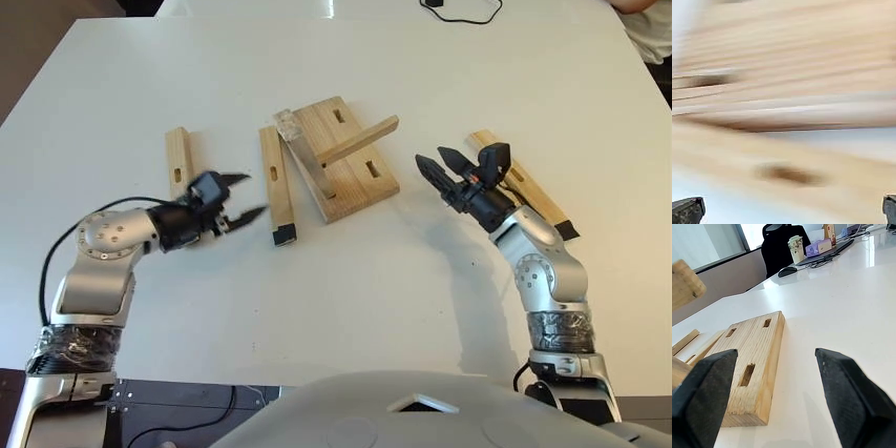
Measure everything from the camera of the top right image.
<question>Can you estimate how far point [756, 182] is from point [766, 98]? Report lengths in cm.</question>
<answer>5.2</answer>
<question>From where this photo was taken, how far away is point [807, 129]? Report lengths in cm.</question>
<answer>18.7</answer>
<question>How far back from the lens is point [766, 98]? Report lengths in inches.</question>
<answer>7.2</answer>
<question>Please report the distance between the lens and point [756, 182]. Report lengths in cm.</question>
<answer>15.3</answer>
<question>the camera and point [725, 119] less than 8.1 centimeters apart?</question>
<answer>no</answer>
